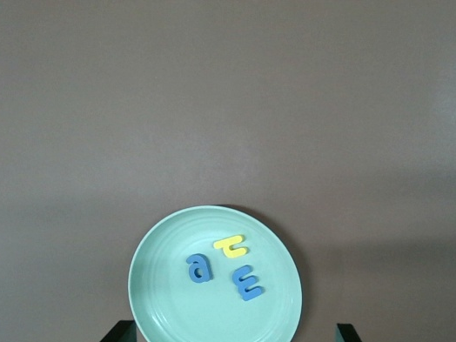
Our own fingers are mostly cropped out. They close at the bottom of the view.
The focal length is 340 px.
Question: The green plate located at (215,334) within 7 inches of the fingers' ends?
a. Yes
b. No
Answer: b. No

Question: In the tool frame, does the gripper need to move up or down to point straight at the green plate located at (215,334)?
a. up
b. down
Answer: b. down

